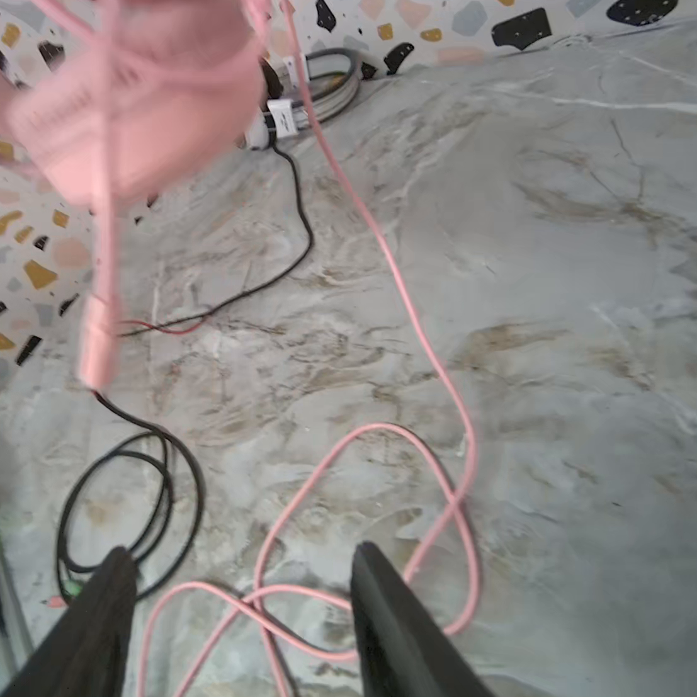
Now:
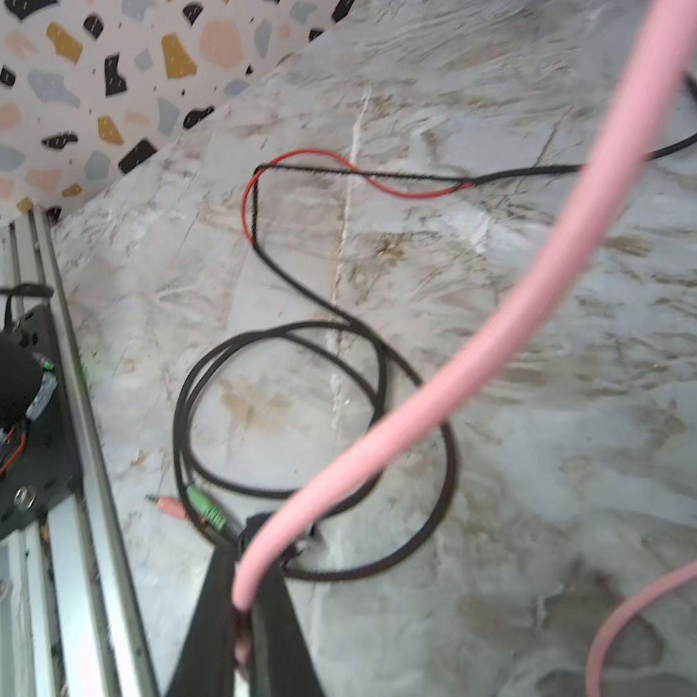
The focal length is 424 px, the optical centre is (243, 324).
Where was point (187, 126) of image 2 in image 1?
[61, 314]
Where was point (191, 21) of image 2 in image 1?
[41, 247]
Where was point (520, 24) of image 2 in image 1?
[236, 197]
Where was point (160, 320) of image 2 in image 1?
[46, 474]
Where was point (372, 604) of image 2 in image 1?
[166, 600]
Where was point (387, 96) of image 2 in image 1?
[172, 264]
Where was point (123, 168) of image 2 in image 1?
[19, 363]
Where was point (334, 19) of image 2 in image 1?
[149, 206]
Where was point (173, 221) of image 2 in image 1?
[51, 396]
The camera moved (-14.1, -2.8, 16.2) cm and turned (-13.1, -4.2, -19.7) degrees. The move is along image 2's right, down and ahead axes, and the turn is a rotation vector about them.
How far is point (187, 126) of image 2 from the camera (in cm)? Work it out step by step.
In image 1: (61, 314)
Lens distortion: small, but non-square pixels can throw off triangulation
Depth by eye ≈ 60.1 cm
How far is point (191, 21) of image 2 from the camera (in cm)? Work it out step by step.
In image 1: (41, 247)
Lens distortion: small, but non-square pixels can throw off triangulation
Depth by eye ≈ 53.2 cm
